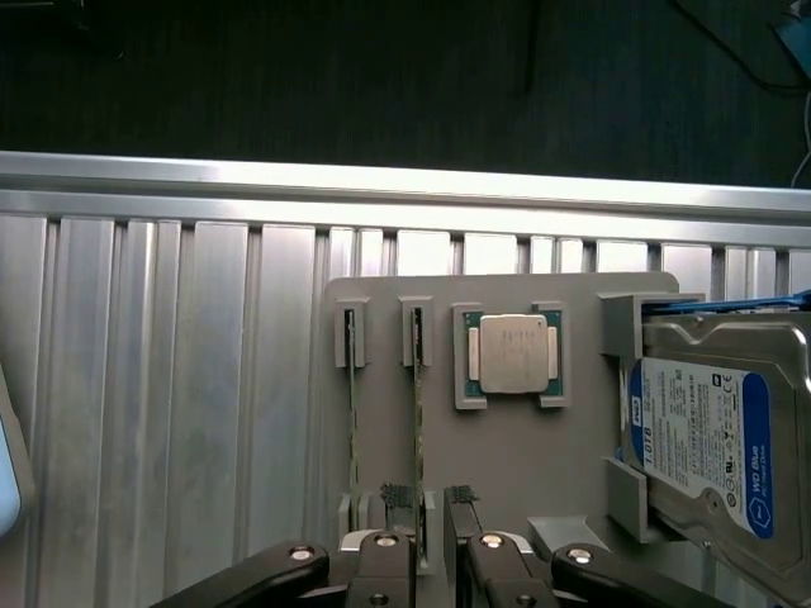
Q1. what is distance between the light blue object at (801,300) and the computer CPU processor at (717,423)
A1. 2.4 inches.

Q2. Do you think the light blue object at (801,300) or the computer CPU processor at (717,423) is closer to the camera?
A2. The light blue object.

